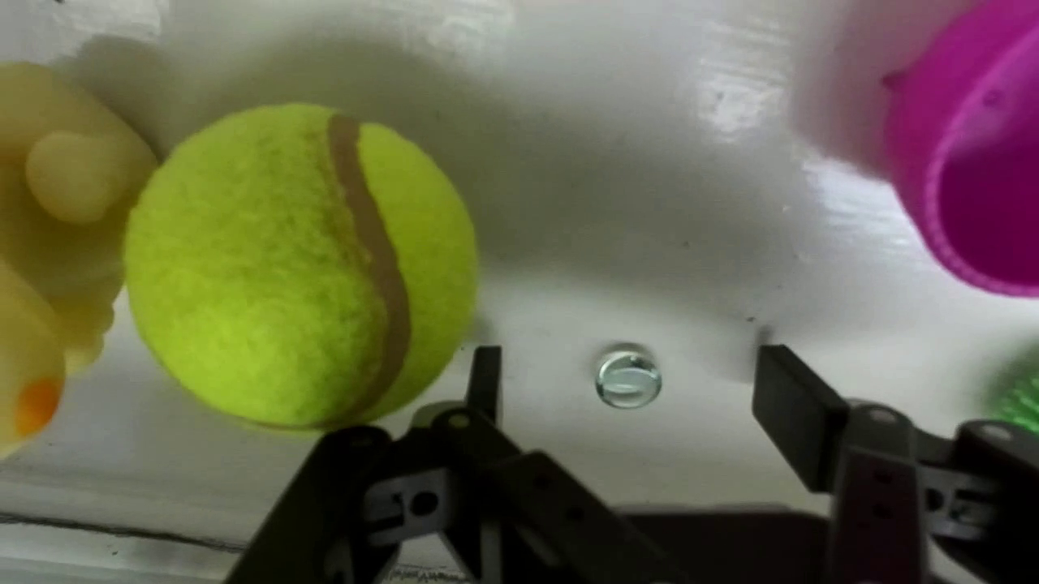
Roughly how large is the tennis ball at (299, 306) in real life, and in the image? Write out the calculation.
True span ≈ 5.6 cm
Endpoints: (296, 430), (305, 104)
Apparent span = √((305 − 296)² + (430 − 104)²) = 326 px
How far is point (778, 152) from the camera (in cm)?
13.6
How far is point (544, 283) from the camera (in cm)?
15.8
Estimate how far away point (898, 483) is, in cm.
9.2
